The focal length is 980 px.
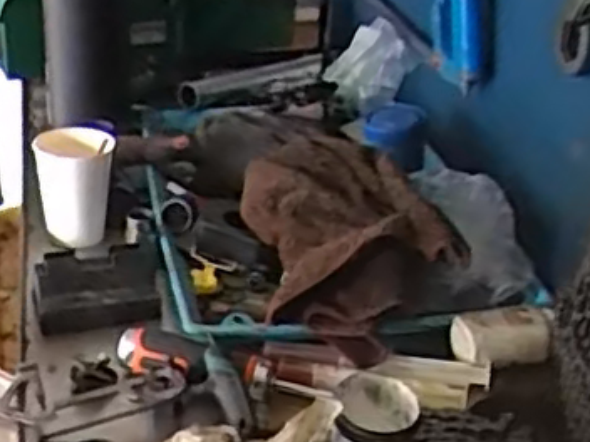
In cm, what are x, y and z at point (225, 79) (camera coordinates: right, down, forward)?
(-8.2, -16.6, 115.6)

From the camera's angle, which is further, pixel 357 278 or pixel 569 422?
pixel 357 278

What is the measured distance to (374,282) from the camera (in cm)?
73.5

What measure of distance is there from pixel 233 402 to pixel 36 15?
587mm

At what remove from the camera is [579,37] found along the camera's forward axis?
0.702m

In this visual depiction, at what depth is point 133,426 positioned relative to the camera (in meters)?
0.679

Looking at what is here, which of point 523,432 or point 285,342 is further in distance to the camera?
point 285,342

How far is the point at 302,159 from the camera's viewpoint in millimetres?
803

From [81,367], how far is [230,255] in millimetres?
190

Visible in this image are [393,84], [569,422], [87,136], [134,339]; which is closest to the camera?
[569,422]

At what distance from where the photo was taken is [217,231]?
84.9cm

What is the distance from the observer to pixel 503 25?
2.729 feet

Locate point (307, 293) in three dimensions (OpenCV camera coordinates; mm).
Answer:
(9, 54, 731)

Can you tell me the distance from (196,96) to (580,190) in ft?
1.551

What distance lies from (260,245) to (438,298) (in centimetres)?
15.7

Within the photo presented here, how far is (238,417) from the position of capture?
2.148 ft

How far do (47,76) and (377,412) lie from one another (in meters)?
0.623

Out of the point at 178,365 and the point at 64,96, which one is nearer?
the point at 178,365

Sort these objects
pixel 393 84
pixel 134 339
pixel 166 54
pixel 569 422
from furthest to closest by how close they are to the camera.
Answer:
pixel 166 54, pixel 393 84, pixel 134 339, pixel 569 422

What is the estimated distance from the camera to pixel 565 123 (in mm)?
786

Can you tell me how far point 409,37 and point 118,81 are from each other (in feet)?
1.074

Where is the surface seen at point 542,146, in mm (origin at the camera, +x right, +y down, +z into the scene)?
(201, -61, 833)

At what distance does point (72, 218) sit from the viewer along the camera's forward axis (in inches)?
35.13
